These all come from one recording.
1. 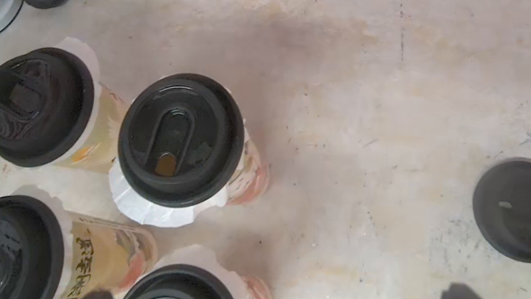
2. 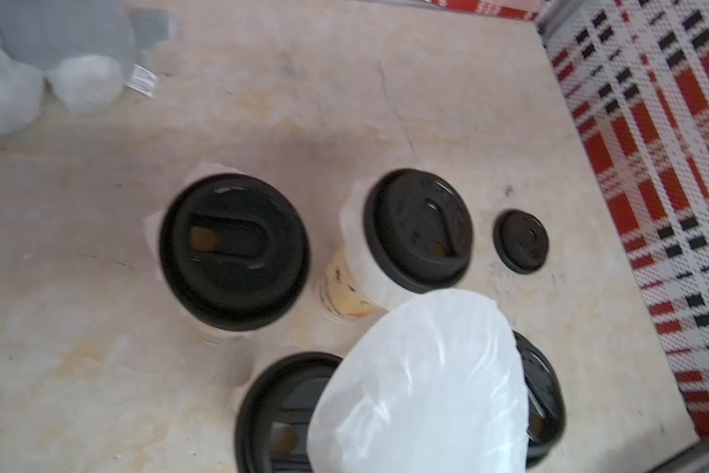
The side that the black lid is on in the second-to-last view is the left.
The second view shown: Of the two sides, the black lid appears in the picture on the left.
